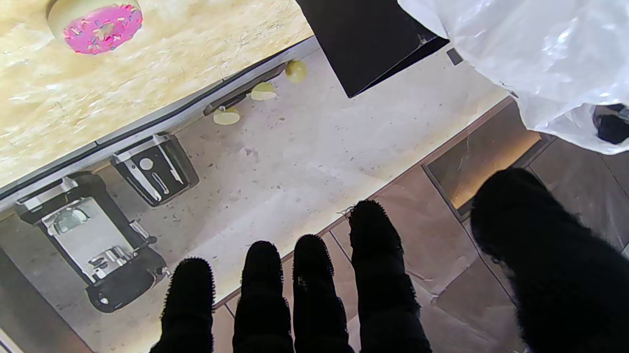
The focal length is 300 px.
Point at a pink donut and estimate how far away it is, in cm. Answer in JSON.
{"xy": [99, 31], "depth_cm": 21.7}
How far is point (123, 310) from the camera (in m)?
0.483
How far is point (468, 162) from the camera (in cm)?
64.3
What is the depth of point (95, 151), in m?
0.474
